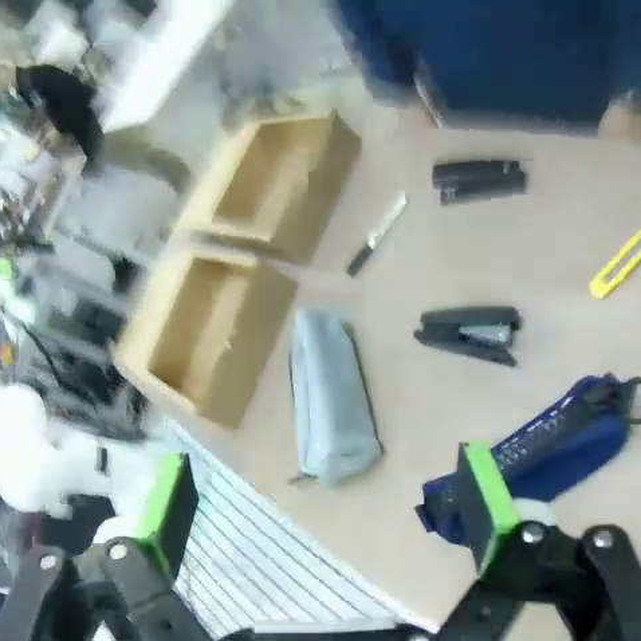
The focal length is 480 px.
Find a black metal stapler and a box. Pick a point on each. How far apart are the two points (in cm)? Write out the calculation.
Black metal stapler: at (478, 331), depth: about 50.4 cm
Box: at (204, 327), depth: about 85.7 cm
Offset across the image: about 36.6 cm
Depth offset = 85.7 - 50.4 = 35.3 cm
Straight-line distance = sqrt(offset across the image^2 + depth offset^2) = sqrt(36.6^2 + 35.3^2) = 50.8 cm
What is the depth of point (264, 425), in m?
0.69
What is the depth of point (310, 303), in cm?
71.4
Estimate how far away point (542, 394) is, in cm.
45.1
